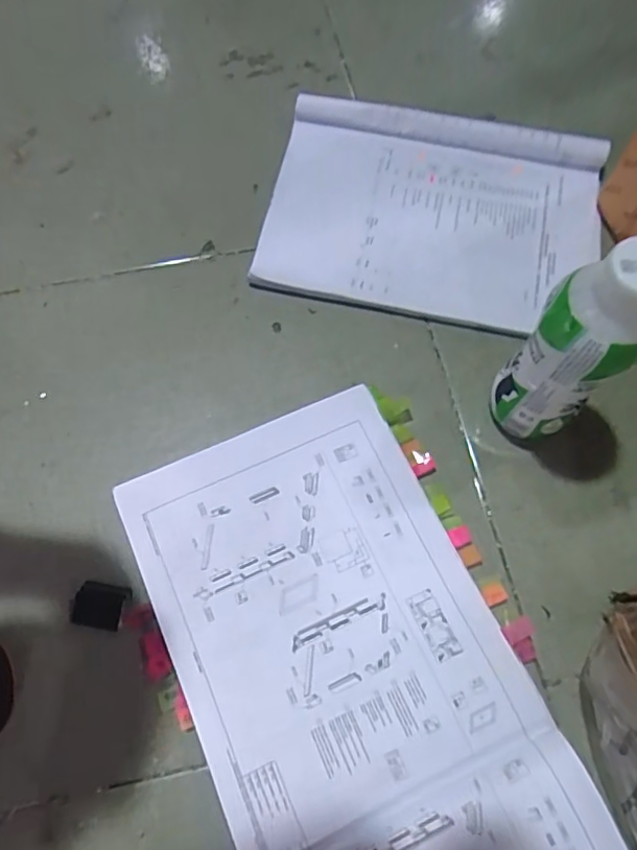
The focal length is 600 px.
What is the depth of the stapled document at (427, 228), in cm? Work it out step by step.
Edges: (272, 190), (600, 244)
True size ≈ 30.0 cm
Size in pixels = √((600 − 272)² + (244 − 190)²) = 332 px
Distance = focal length × true size ÷ size in pixels = 600 × 30.0 ÷ 332 = 54.2 cm
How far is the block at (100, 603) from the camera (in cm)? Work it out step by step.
Edges: (72, 600), (124, 610)
True size ≈ 3.8 cm
Size in pixels = √((124 − 72)² + (610 − 600)²) = 53 px
Distance = focal length × true size ÷ size in pixels = 600 × 3.8 ÷ 53 = 43.0 cm
